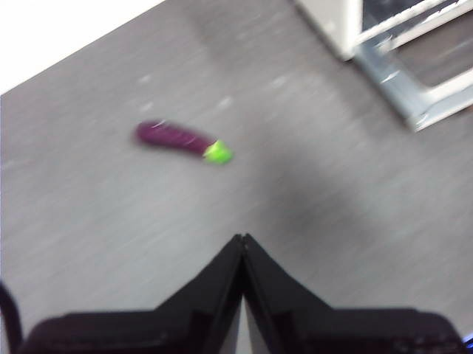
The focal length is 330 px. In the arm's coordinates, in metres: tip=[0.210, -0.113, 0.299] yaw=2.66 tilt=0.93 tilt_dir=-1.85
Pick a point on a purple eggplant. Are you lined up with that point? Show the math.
Purple eggplant: at (160, 133)
Spot straight below the gripper: (316, 340)
Offset right in the picture ≈ -0.198 m
Offset up in the picture ≈ 0.289 m
Picture right, in the arm's axes = (cos(yaw), sin(yaw)) = (cos(2.66), sin(2.66)) = (-0.886, 0.463)
Picture up, in the arm's axes = (-sin(yaw), cos(yaw)) = (-0.463, -0.886)
Move = offset right * picture right + offset up * picture up = -0.198 * (-0.886, 0.463) + 0.289 * (-0.463, -0.886) = (0.042, -0.348) m
Goal = tip + move = (0.210, -0.113) + (0.042, -0.348) = (0.252, -0.461) m
Distance to move = sqrt(0.042^2 + (-0.348)^2) = 0.351 m
Lined up (within 0.02 m)? 0.351 >= 0.02, so no
